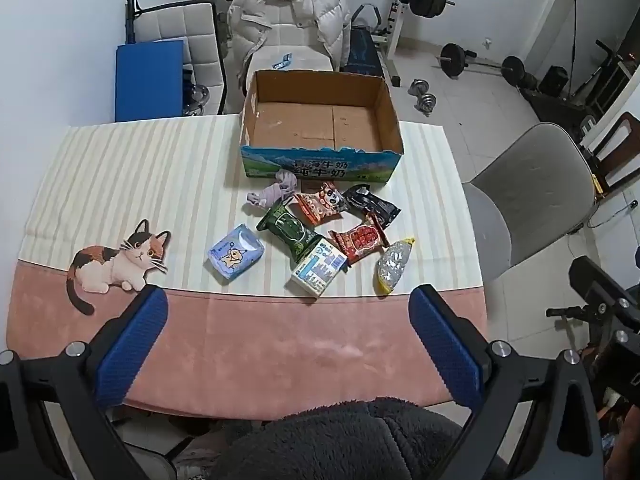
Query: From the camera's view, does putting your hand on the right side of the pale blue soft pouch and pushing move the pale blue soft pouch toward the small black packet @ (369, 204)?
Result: no
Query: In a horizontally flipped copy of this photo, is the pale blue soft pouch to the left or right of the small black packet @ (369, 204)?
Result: right
